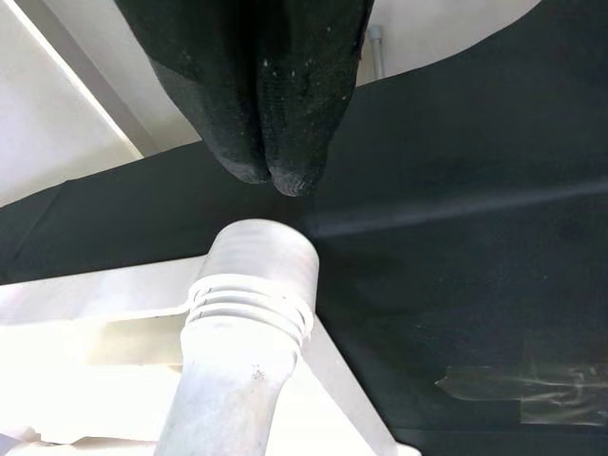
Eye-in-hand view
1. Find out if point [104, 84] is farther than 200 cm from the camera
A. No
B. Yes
A. No
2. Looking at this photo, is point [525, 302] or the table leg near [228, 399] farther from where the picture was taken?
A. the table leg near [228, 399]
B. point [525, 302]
B. point [525, 302]
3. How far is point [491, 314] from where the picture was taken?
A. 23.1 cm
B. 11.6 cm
A. 23.1 cm
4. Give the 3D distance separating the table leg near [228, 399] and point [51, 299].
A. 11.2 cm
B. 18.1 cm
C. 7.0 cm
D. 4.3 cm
B. 18.1 cm
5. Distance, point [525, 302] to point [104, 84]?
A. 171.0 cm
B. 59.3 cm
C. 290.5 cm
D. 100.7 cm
D. 100.7 cm
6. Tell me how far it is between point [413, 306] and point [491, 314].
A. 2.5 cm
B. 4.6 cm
B. 4.6 cm
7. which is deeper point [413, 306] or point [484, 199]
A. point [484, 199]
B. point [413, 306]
B. point [413, 306]
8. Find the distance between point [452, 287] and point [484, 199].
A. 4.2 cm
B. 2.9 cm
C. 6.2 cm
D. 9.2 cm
C. 6.2 cm
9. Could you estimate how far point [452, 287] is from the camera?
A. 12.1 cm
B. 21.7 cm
B. 21.7 cm
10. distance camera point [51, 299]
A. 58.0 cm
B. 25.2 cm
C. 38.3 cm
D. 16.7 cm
B. 25.2 cm
